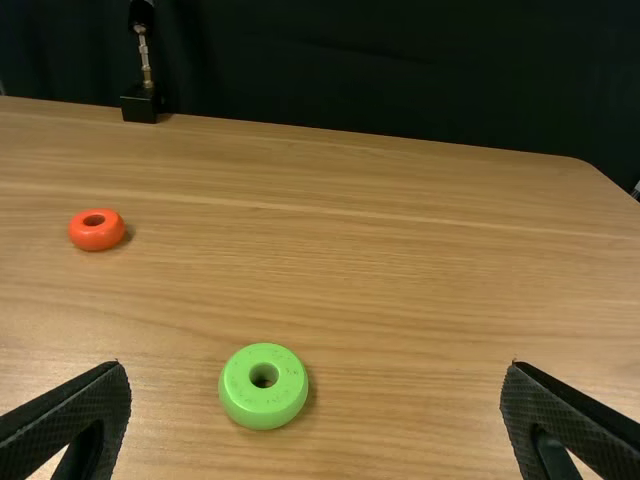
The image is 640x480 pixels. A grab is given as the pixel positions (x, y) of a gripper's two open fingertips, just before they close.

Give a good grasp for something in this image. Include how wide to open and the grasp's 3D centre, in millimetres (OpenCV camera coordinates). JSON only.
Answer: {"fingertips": [[201, 391], [323, 394]], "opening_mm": 74, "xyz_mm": [-31, 93, 237]}

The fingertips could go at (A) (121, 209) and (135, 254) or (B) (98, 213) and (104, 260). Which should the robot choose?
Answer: B

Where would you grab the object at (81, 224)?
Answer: [[57, 245], [138, 228]]

